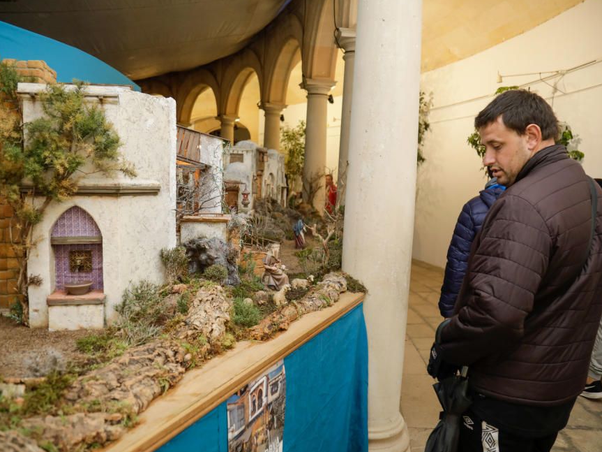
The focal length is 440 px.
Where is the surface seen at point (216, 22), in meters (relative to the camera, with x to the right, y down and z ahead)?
(-2.36, -5.67, 12.16)

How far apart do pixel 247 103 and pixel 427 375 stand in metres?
18.5

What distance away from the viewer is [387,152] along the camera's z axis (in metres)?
3.39

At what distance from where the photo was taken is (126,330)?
3145 mm

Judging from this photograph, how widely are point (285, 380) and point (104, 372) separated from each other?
1017 millimetres

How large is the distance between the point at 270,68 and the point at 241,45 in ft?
7.55

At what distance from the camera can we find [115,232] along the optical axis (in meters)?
3.92

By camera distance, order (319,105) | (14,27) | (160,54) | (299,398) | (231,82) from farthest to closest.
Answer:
(231,82) → (160,54) → (319,105) → (14,27) → (299,398)

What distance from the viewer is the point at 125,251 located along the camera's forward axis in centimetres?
401

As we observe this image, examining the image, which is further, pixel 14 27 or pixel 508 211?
pixel 14 27

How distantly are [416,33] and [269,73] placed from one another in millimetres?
11991

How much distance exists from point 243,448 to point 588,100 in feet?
22.9

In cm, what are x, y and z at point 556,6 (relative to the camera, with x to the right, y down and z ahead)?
(405, -348, 709)

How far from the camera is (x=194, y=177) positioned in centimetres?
653

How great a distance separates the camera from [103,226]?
390 centimetres

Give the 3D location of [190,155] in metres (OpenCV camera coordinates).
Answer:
(-1.63, -1.04, 6.43)

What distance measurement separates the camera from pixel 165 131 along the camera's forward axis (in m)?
4.27

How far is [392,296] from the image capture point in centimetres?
360

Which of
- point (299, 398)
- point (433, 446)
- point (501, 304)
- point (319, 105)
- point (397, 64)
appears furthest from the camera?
point (319, 105)

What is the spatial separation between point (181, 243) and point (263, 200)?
5709mm

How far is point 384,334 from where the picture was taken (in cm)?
362

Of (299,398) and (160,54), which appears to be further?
(160,54)
